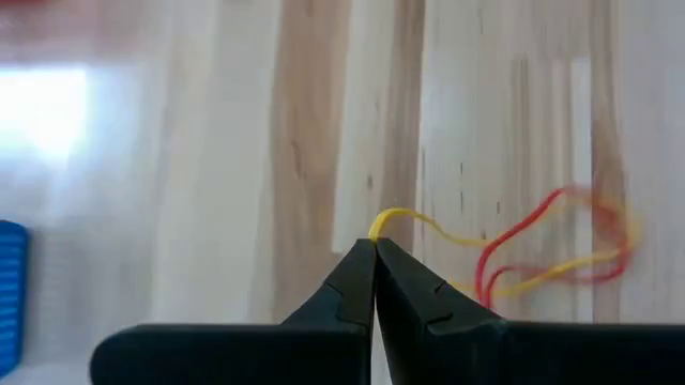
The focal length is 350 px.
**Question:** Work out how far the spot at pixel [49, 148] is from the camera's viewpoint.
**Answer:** The spot at pixel [49, 148] sits about 22.7 cm away.

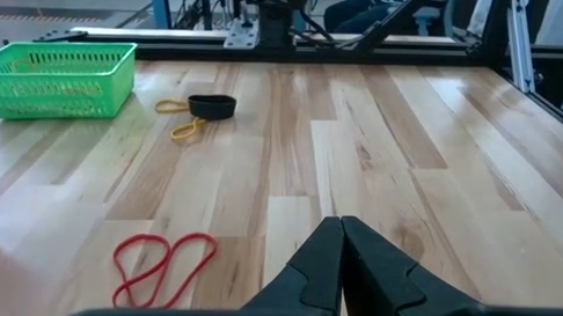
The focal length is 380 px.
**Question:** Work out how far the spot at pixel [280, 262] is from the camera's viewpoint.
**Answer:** The spot at pixel [280, 262] sits about 26.1 cm away.

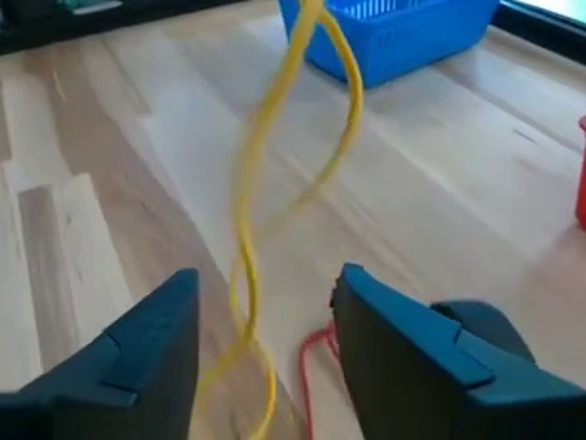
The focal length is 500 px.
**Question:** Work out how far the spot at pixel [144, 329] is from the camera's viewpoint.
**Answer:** The spot at pixel [144, 329] sits about 7.1 cm away.

